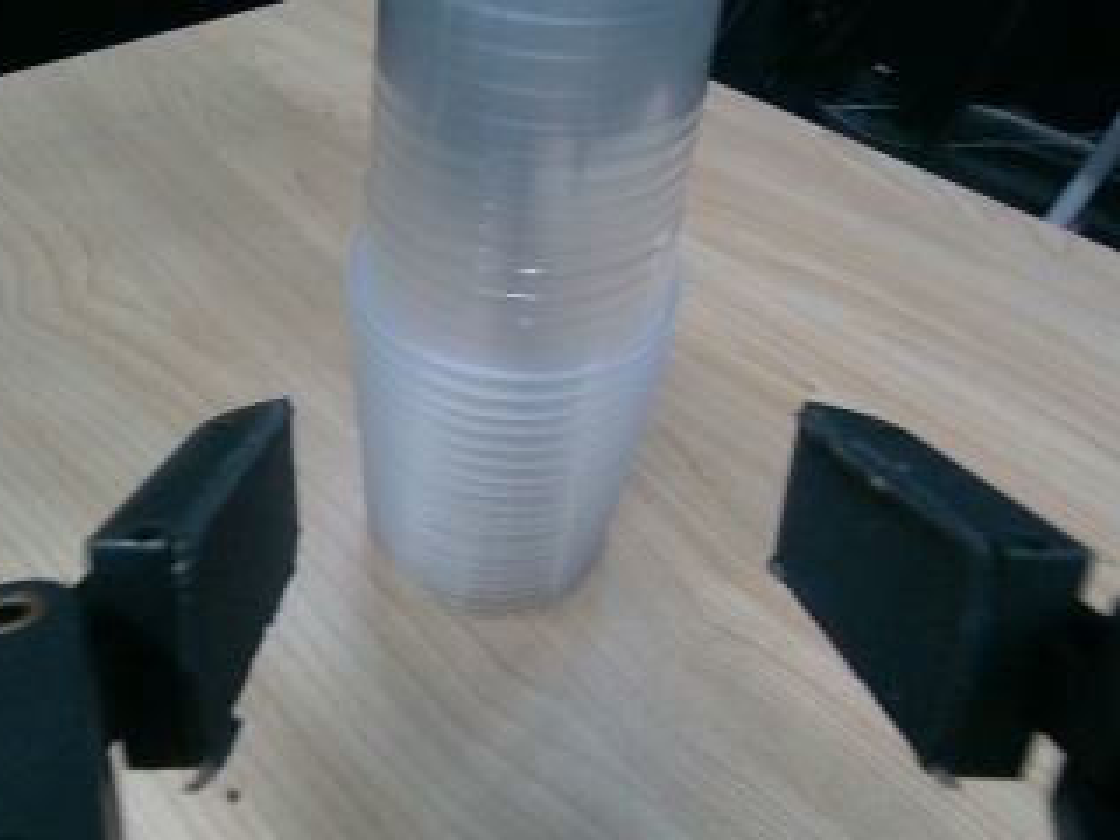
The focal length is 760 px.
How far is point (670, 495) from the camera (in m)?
0.24
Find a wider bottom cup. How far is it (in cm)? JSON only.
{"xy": [498, 446], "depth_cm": 15.3}
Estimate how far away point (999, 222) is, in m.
0.36
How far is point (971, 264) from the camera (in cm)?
33.1
